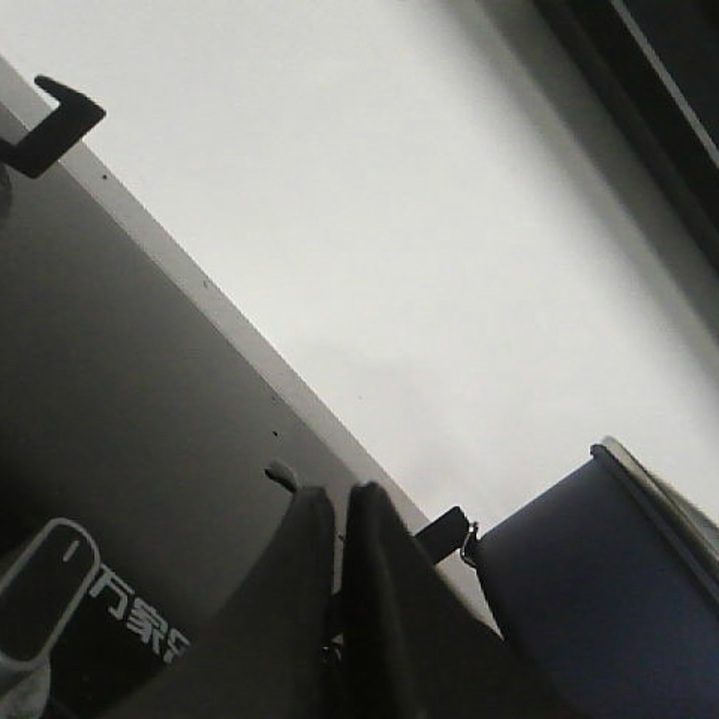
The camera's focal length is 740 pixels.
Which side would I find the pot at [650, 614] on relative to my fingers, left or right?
Right.
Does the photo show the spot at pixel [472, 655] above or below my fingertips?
Below.
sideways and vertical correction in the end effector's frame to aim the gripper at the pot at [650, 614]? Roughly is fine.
Right 125 mm; down 139 mm.
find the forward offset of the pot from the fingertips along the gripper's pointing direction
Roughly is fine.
About 140 mm.
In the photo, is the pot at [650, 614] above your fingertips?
No.
